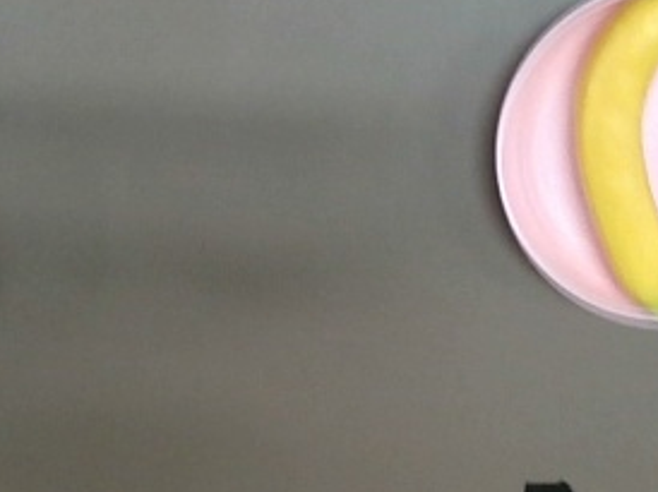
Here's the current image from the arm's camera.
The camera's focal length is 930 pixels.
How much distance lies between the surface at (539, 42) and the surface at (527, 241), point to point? The distance separating the surface at (539, 42) and the surface at (527, 241) is roughly 11.7cm.
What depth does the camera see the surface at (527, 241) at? Relative to the camera, the surface at (527, 241) sits at a depth of 54.8cm.
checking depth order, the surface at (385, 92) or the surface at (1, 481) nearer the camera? Measured from the camera, the closer of the surface at (385, 92) and the surface at (1, 481) is the surface at (385, 92).
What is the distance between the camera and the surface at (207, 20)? The depth of the surface at (207, 20) is 55.7cm.
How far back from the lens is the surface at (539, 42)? By my estimate, the surface at (539, 42) is 54.1cm from the camera.
